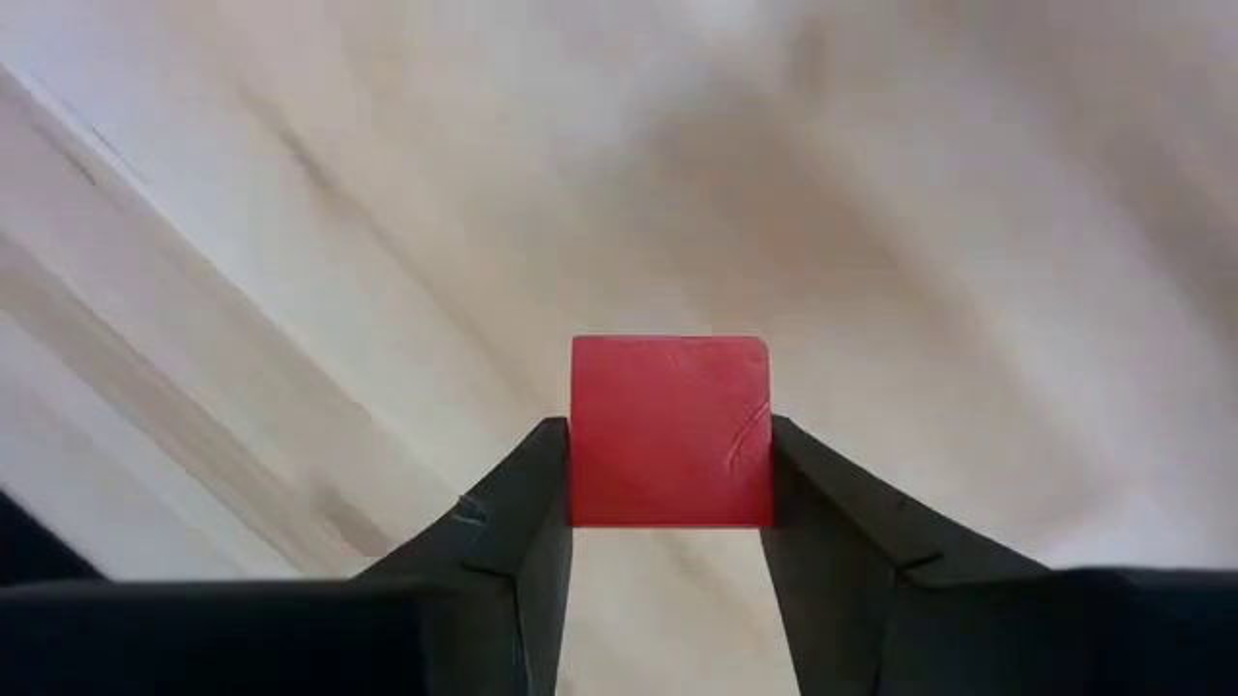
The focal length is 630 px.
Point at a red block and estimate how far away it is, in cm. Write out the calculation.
Position in the image: (672, 434)
Opposite edges: (571, 432), (770, 432)
Span in the image = 770 - 571 = 199 px
True span ~ 2.9 cm
Distance from the camera = focal length * true span / span in the image = 630 * 2.9 / 199 = 9.2 cm
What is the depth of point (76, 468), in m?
0.202
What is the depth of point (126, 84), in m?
0.147
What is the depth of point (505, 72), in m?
0.130
